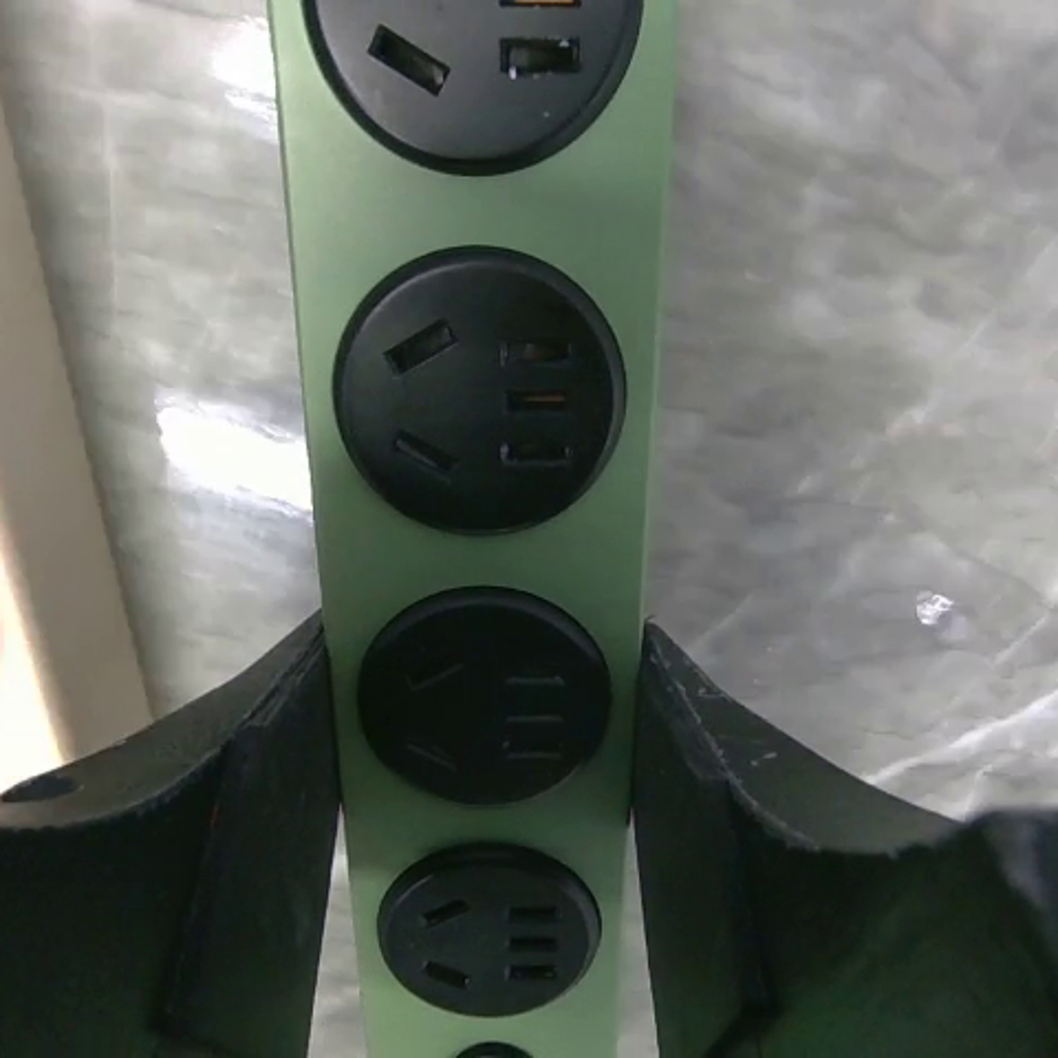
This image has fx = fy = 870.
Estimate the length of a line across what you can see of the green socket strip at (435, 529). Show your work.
Real size ≈ 4.3 cm
Edge pixels: (318, 529), (646, 529)
Size in the image = 646 − 318 = 328 px
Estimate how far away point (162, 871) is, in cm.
6.5
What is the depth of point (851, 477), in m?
0.145
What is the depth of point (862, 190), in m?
0.128
